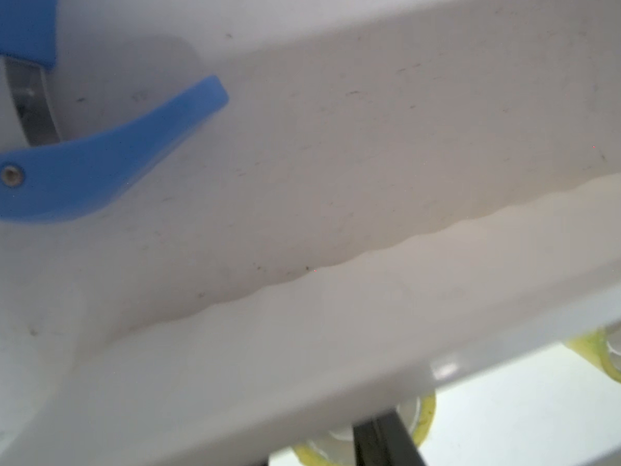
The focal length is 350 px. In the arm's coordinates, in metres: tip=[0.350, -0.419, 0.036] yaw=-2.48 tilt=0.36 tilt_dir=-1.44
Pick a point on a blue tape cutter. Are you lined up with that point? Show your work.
Blue tape cutter: pixel (14, 175)
Going straight down, the gripper lands at: (304, 344)
Offset right in the image ≈ -0.065 m
Offset up in the image ≈ 0.056 m
Image right, in the arm's axes = (cos(yaw), sin(yaw)) = (cos(-2.48), sin(-2.48)) = (-0.789, -0.614)
Image up, in the arm's axes = (-sin(yaw), cos(yaw)) = (0.614, -0.789)
Move = offset right * image right + offset up * image up = -0.065 * (-0.789, -0.614) + 0.056 * (0.614, -0.789) = (0.086, -0.004) m
Goal = tip + move = (0.350, -0.419) + (0.086, -0.004) = (0.436, -0.423) m
Length of the move = sqrt(0.086^2 + (-0.004)^2) = 0.086 m
Lined up (within 0.02 m)? 0.086 >= 0.02, so no
